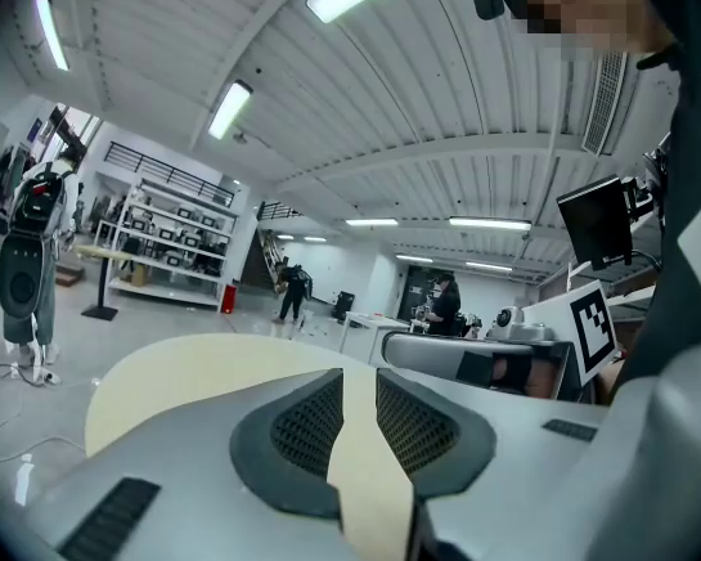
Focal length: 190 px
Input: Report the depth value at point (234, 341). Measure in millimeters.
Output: 775 mm
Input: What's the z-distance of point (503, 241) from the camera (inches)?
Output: 143.5 in
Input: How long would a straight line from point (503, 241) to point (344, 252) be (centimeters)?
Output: 405.3 cm
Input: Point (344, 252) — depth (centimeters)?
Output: 539.3 cm
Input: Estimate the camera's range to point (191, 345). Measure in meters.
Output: 0.595 m
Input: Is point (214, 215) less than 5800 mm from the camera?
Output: yes
